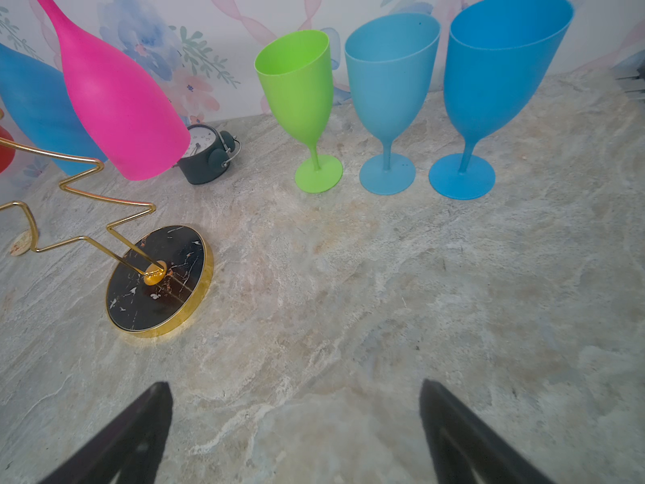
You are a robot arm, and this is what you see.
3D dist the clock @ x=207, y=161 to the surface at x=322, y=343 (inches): 12.8
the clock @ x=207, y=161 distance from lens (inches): 16.9
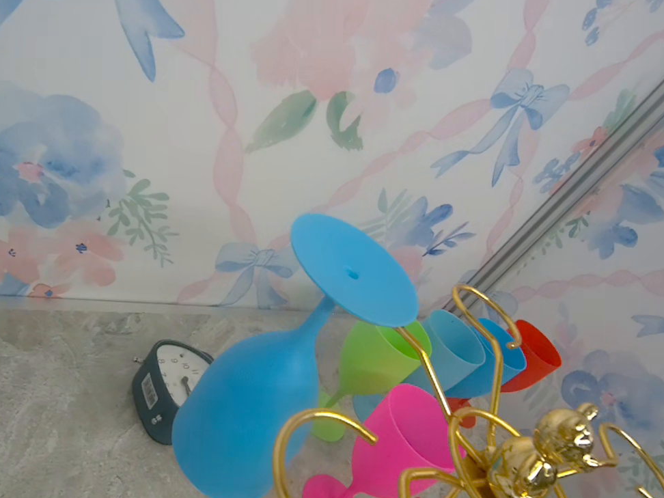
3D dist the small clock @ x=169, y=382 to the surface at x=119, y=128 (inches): 9.1
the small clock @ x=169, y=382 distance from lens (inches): 16.4
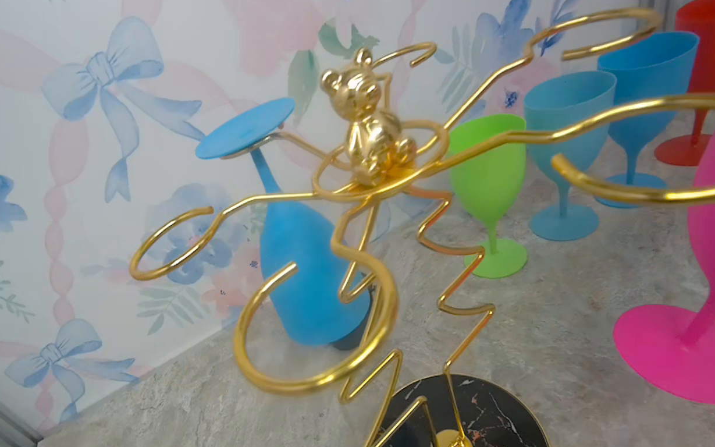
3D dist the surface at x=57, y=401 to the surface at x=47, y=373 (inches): 2.1
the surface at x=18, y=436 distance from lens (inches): 19.6
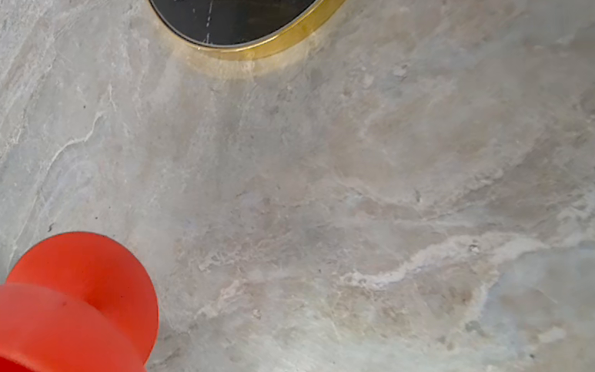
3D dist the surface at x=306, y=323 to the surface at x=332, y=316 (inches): 0.6
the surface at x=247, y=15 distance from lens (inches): 12.1
